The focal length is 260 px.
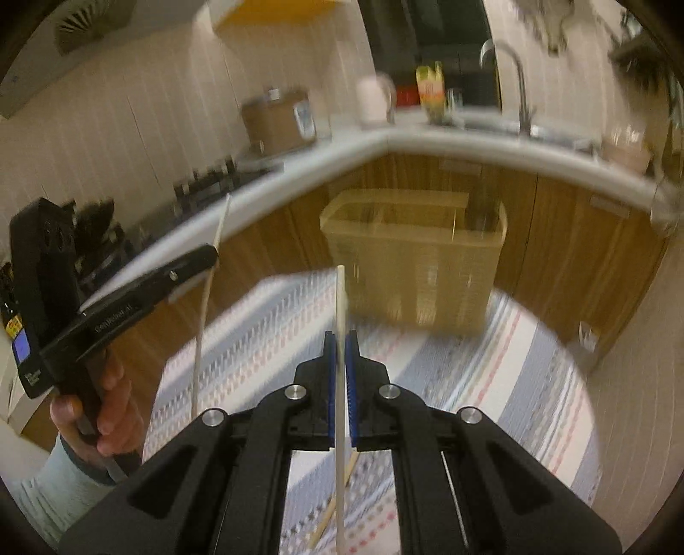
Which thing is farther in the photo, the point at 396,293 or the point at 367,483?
the point at 396,293

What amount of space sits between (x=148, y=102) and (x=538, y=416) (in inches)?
52.55

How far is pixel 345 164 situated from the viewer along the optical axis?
71.6cm

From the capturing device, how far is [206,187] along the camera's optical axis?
0.699 metres

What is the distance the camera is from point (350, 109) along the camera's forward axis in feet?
3.867

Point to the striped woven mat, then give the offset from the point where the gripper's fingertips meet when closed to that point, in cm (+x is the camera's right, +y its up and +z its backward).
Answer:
[492,384], offset (16.5, -8.1, -10.8)

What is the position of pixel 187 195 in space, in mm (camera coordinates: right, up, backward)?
(-478, 256, -696)

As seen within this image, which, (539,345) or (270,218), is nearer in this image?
(539,345)

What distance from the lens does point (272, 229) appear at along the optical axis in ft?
2.081

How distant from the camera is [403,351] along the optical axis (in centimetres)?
30.1

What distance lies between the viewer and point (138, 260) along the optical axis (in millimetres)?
438

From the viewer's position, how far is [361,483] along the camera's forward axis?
0.196 meters

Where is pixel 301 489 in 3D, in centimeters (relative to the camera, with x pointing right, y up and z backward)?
(-4.0, -21.4, -19.9)

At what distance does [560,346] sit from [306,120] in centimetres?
95.4

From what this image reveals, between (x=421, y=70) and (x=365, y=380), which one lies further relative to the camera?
(x=421, y=70)

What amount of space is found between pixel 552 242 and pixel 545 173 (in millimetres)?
226

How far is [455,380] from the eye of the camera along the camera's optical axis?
0.836ft

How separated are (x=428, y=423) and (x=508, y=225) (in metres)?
0.856

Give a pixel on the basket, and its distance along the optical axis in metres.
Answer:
[411,265], 0.254 metres
